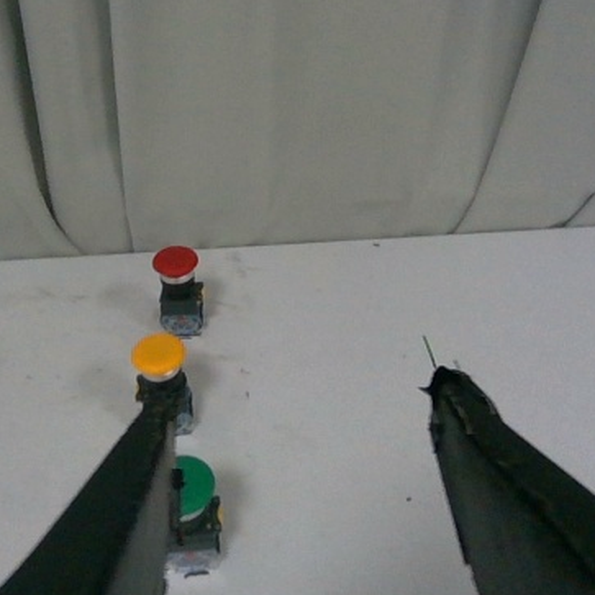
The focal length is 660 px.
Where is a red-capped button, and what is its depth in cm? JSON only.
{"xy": [177, 261], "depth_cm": 54.1}
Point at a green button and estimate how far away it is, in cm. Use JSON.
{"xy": [199, 482], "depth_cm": 37.0}
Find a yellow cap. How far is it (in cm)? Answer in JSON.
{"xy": [159, 353], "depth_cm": 45.3}
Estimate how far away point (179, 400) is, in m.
0.471
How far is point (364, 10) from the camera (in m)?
0.502
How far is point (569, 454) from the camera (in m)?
0.460
